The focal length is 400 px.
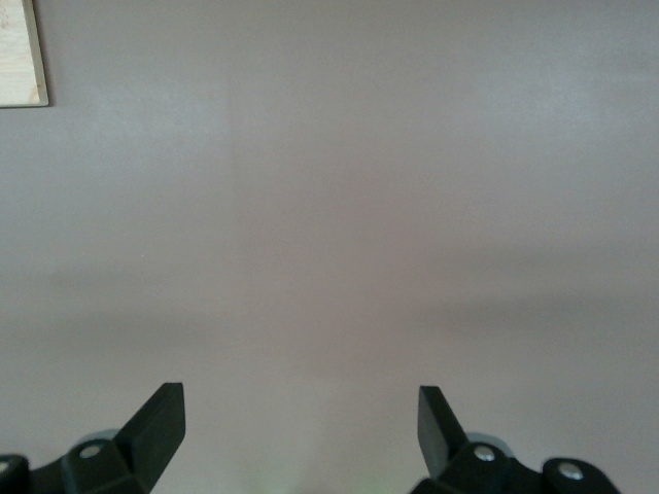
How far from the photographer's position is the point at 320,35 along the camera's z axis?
19.46 inches

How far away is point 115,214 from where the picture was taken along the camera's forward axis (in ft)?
1.80

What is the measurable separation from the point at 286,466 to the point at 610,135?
0.66 meters

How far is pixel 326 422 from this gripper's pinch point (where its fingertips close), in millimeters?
487

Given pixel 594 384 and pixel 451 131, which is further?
pixel 594 384

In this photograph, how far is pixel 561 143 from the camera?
0.51 m

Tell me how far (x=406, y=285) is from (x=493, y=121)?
0.24 metres

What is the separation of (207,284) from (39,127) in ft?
1.00

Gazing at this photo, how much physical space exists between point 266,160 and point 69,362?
16.94 inches

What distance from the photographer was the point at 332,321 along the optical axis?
572 mm

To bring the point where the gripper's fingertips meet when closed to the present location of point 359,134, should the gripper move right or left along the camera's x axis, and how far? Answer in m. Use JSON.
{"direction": "right", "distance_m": 0.047}

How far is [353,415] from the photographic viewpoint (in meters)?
0.60

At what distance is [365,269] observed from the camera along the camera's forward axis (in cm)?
55.5

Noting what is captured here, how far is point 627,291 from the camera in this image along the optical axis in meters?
0.55

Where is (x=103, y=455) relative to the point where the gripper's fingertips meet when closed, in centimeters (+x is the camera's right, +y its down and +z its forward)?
(-5.1, -0.3, -5.7)

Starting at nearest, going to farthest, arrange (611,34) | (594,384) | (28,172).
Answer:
(611,34) → (28,172) → (594,384)

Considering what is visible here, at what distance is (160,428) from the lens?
0.13 metres

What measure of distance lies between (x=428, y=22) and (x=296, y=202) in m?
0.28

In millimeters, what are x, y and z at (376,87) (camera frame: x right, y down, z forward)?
(56, -205, 506)

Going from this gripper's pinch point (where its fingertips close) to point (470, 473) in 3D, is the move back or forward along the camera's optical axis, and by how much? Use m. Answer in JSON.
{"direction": "back", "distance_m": 0.067}

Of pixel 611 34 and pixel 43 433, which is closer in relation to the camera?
pixel 611 34

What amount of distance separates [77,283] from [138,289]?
90mm

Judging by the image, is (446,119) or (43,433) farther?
(43,433)

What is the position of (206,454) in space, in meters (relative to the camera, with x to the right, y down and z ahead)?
(-0.198, 0.324, 0.623)

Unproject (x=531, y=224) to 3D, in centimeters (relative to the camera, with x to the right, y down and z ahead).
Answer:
(27.0, -3.2, 53.5)

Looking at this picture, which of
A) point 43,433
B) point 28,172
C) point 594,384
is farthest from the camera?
point 43,433

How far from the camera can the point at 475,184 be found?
52.7 cm
